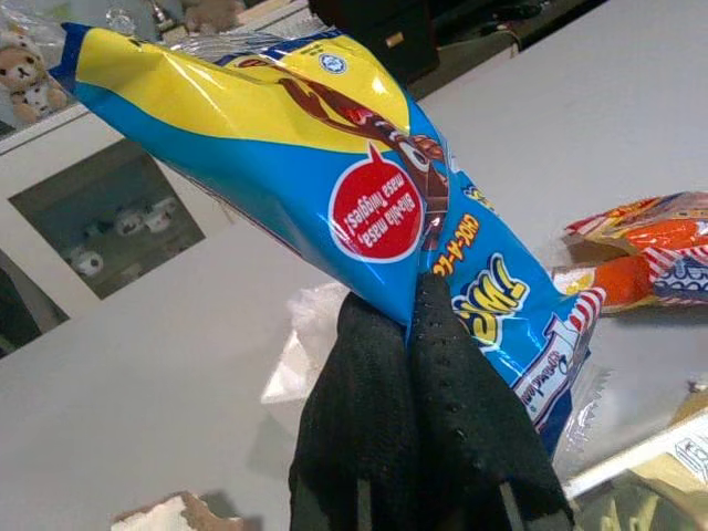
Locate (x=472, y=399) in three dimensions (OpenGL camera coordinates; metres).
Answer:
(0.016, -0.019, -0.062)

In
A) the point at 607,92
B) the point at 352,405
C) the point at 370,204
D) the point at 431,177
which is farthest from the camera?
the point at 607,92

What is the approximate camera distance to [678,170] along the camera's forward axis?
32.9cm

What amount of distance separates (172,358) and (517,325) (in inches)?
13.15

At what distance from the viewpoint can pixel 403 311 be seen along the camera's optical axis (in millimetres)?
81

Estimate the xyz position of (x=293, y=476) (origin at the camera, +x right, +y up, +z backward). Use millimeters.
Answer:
(-9, -30, -63)

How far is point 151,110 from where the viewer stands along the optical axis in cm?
7.0

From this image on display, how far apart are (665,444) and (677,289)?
0.257 feet

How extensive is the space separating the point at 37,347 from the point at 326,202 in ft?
1.821

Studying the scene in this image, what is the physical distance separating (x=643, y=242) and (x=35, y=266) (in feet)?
3.166

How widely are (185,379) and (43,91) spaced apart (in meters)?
0.947

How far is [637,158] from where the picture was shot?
358mm

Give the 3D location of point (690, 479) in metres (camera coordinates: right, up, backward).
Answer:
(0.121, -0.078, -0.161)

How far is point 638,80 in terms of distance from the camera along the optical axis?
18.38 inches

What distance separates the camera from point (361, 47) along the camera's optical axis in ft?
0.425

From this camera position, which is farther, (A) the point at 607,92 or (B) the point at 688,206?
(A) the point at 607,92

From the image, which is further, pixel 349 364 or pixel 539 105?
pixel 539 105

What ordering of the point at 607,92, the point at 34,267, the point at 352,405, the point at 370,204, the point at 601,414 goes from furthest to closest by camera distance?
the point at 34,267, the point at 607,92, the point at 601,414, the point at 370,204, the point at 352,405

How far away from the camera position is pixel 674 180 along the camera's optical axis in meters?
0.322

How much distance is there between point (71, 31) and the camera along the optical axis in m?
0.063

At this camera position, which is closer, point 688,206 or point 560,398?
point 560,398

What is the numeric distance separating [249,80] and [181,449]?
279mm

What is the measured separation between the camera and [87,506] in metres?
0.283
